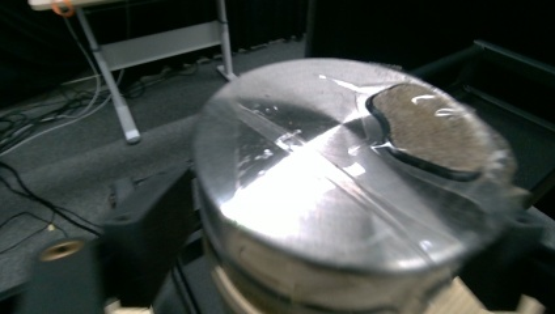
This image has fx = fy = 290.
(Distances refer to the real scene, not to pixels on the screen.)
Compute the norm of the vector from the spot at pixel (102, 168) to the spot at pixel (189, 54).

The distance separating the spot at pixel (102, 168) and the spot at pixel (189, 54) is roughly 1.1 meters.

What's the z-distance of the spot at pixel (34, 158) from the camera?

Relative to the camera, the spot at pixel (34, 158) sits at a depth of 1.5 meters.

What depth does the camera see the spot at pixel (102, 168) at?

In this image, the depth of the spot at pixel (102, 168) is roughly 1.5 meters.

